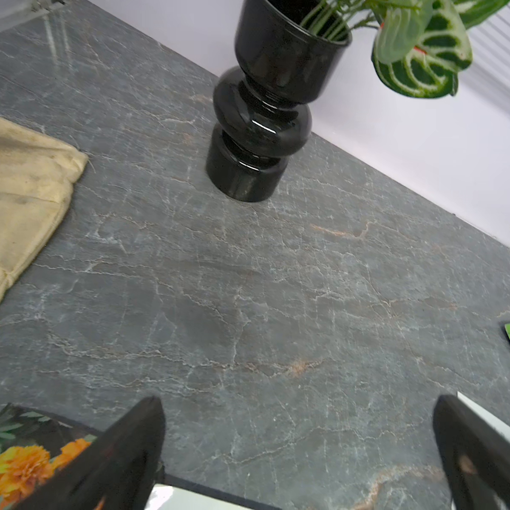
> Please estimate the fingertips' distance from the orange packet @ (13, 464). Use inches. Round it.
7
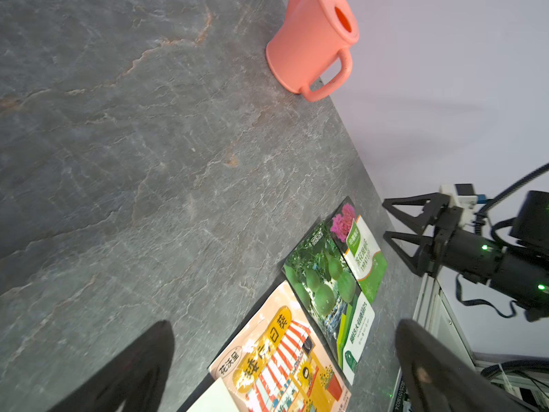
> Please estimate the fingertips' distance from the orange shop-drawing seed packet @ (279, 359). Use inches. Round it.
7
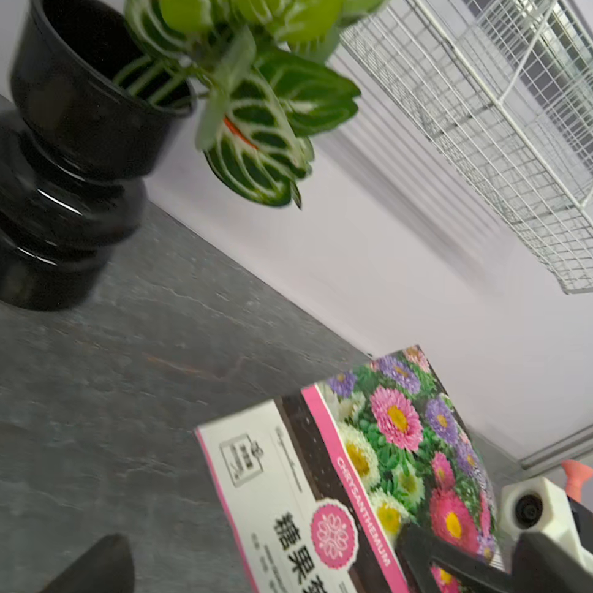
> Please estimate the fingertips' distance from the packet @ (356, 502). Use inches. Round it.
3
